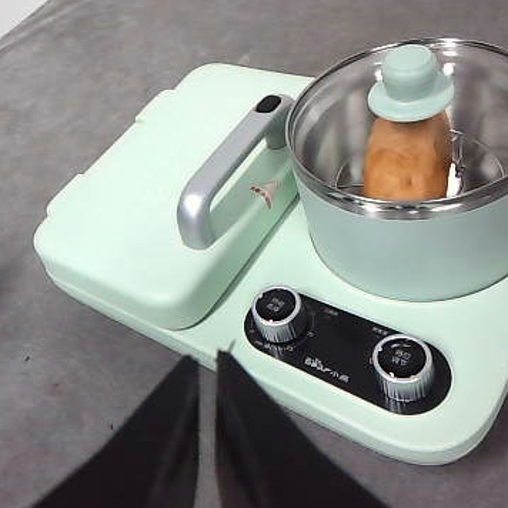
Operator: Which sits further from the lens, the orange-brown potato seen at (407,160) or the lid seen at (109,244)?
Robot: the lid
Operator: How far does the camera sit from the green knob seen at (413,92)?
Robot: about 14.5 in
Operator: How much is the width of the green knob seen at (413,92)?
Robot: about 1.6 in
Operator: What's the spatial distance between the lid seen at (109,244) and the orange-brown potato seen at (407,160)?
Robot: about 8.7 in
